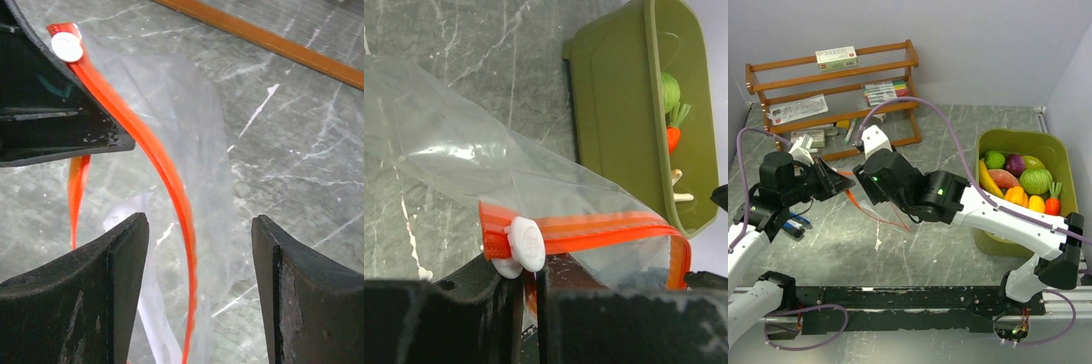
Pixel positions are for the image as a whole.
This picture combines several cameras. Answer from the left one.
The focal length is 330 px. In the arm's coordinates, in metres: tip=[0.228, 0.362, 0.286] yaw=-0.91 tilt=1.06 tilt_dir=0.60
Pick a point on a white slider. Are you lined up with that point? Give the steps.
White slider: pixel (67, 46)
Where the gripper would land if it went straight down: (185, 235)
Error right in the image ~ -0.066 m
Error up in the image ~ 0.086 m
Image right, in the arm's axes = (cos(yaw), sin(yaw)) = (cos(-0.91), sin(-0.91)) = (0.614, -0.790)
Image up, in the arm's axes = (-sin(yaw), cos(yaw)) = (0.790, 0.614)
Move = error right * image right + error up * image up = -0.066 * (0.614, -0.790) + 0.086 * (0.790, 0.614) = (0.027, 0.105) m
Target = tip + move = (0.228, 0.362) + (0.027, 0.105) = (0.255, 0.467) m
Length of the move = sqrt(0.027**2 + 0.105**2) = 0.108 m
Lined up (within 0.02 m)? 0.108 >= 0.02, so no
